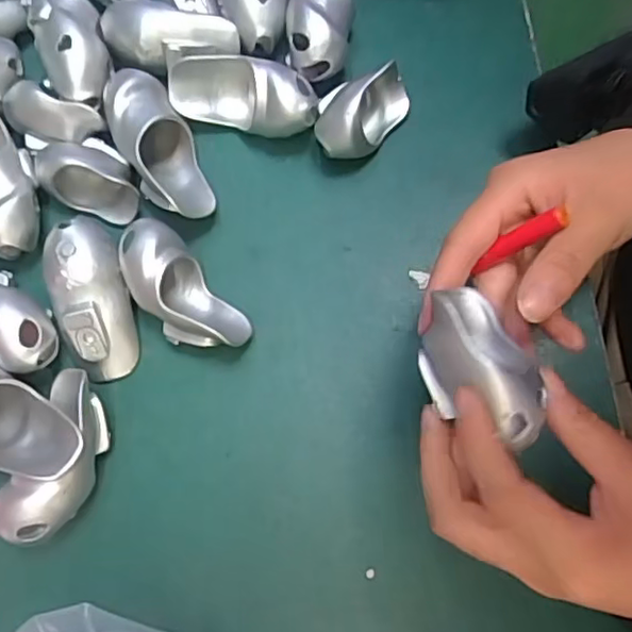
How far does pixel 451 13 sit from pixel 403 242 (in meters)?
0.147

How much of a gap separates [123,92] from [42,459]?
0.189m

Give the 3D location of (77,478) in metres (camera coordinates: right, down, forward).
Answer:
(-0.108, 0.073, 0.290)

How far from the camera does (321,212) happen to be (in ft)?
1.150

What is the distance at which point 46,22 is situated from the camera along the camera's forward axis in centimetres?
34.7

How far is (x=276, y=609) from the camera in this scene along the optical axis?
300 mm

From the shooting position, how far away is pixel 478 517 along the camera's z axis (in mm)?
225

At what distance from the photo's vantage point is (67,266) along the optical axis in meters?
0.312

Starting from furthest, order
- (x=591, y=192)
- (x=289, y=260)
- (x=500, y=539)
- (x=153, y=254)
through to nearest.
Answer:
(x=289, y=260), (x=153, y=254), (x=591, y=192), (x=500, y=539)

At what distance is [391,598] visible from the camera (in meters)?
0.297

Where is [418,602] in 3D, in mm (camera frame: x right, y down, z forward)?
(47, 132, 296)

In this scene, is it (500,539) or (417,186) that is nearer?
(500,539)

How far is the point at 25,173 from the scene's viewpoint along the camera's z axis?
34.0 cm

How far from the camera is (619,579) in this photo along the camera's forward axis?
203 mm

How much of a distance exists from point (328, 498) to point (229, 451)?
0.178ft

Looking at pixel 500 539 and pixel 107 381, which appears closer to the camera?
pixel 500 539

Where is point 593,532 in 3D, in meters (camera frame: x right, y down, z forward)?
(0.090, 0.070, 0.207)

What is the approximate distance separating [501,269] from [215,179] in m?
0.169

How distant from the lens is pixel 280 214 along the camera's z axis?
0.350 metres

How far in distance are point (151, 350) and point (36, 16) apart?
0.194 meters

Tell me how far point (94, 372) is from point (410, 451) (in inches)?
6.52

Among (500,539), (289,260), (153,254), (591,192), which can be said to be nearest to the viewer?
(500,539)

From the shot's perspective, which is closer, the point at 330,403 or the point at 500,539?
the point at 500,539
